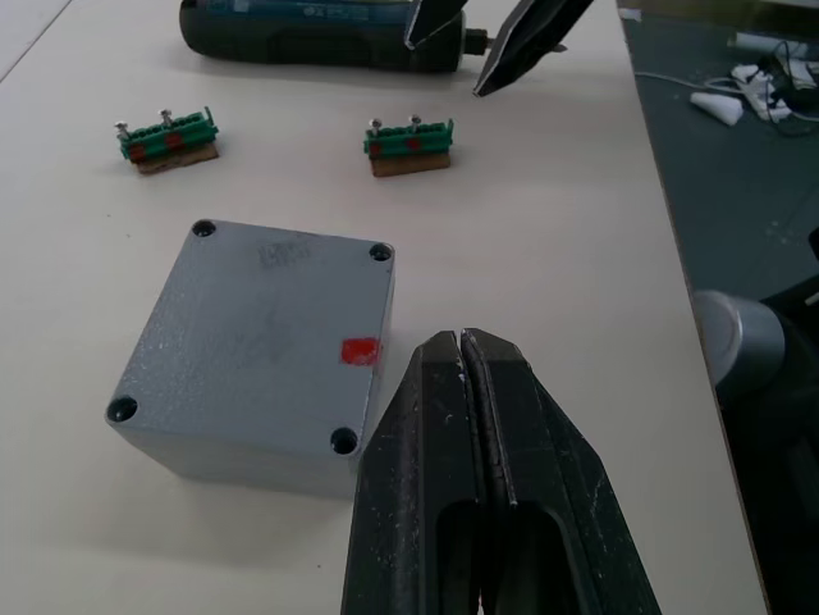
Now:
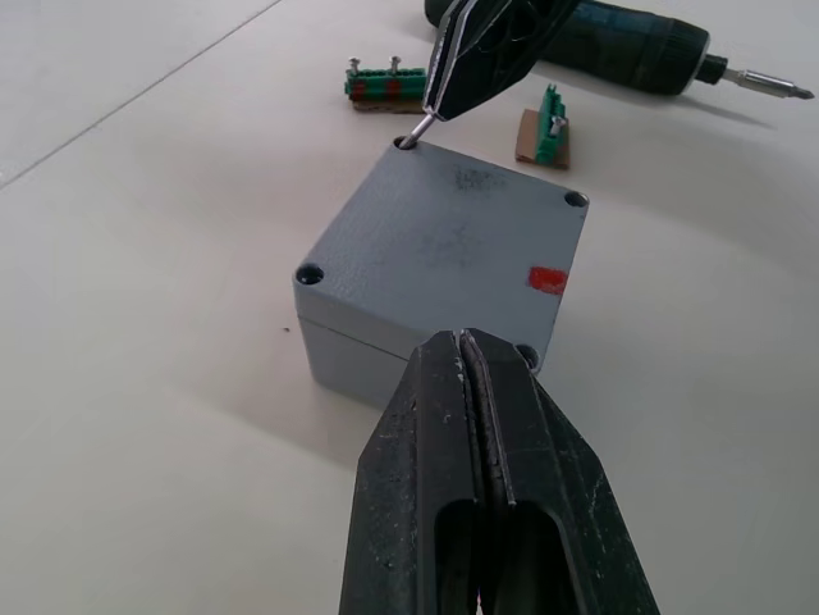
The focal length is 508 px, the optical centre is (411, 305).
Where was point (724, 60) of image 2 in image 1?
[484, 32]
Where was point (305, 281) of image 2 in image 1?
[119, 416]
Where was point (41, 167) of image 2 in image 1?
out of view
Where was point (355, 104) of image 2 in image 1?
[139, 167]
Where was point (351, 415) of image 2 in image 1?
[226, 501]
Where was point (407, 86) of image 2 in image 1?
[188, 134]
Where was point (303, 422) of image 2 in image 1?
[180, 526]
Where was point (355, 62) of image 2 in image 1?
[122, 126]
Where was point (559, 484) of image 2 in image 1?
on the gripper
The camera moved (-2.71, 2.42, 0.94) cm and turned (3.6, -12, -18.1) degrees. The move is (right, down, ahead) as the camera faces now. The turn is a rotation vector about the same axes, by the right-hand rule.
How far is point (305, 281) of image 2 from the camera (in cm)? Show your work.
In image 1: (119, 416)
Lens distortion: small
Without the rotation = (119, 416) rotated by (-3.6, 12, 18.1) degrees = (221, 364)
Shift in x = 221 - 305 = -84 px
Pixels from centre = 221 - 411 = -190 px
Depth = (focal length · move right - pixels from centre · move ahead) / shift = (508 · (-2.71) - (-190) · 0.94) / (-84) = (-1376.68 - (-178.6)) / (-84) = -1198.08 / (-84) = 14.3 cm
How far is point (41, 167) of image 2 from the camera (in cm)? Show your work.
In image 1: out of view, so can't triangulate
Depth ≈ 23.9 cm
